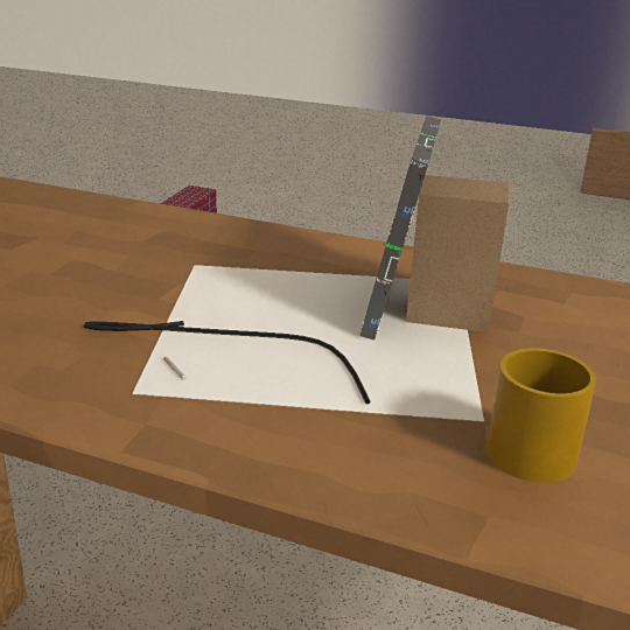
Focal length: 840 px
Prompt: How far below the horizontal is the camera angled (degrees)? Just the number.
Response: 28

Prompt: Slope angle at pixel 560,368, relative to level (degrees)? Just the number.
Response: 90

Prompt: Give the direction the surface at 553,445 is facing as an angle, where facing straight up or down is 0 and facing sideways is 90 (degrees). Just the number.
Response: 90

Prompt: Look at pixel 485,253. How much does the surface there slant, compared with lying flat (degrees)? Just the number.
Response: 90

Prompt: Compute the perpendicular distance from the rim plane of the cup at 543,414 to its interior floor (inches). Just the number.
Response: 3.0

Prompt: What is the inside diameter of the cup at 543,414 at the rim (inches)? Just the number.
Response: 2.4

